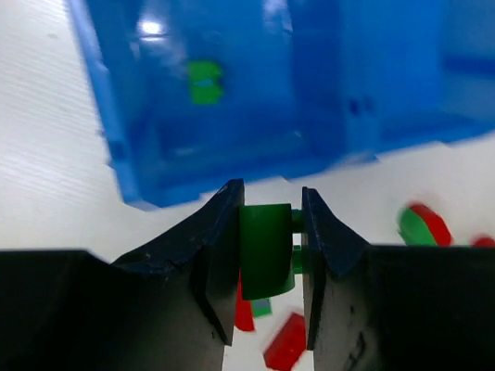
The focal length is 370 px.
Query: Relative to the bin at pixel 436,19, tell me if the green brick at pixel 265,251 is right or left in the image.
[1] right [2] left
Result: 2
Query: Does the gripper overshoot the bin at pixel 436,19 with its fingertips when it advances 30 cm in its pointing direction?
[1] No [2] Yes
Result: 2
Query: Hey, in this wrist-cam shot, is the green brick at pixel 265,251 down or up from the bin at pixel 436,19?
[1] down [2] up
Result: 1
